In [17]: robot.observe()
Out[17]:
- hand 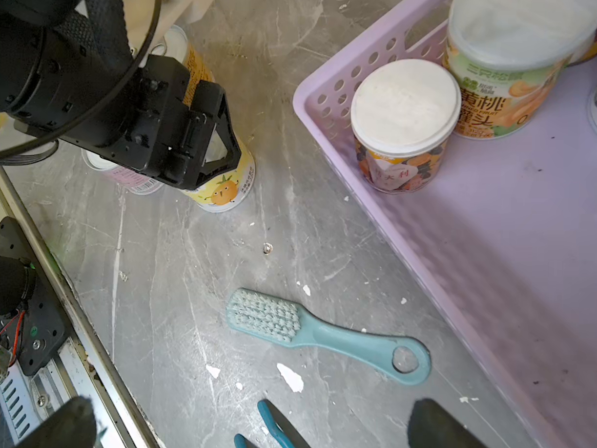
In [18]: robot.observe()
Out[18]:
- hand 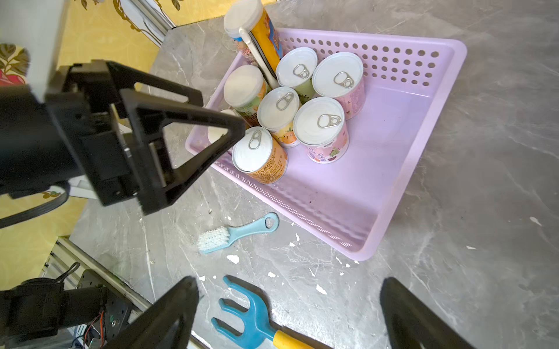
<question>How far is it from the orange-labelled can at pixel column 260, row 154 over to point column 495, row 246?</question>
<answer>307 mm</answer>
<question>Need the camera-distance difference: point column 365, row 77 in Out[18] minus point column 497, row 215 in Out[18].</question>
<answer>101 mm</answer>
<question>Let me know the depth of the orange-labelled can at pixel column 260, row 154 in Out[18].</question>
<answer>308 mm</answer>
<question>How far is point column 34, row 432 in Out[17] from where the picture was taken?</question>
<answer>69 mm</answer>
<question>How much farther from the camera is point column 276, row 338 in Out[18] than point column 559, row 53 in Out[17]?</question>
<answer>52 mm</answer>
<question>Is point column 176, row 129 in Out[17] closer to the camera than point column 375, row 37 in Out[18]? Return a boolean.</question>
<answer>true</answer>
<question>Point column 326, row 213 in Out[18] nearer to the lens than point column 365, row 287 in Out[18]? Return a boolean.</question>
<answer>false</answer>
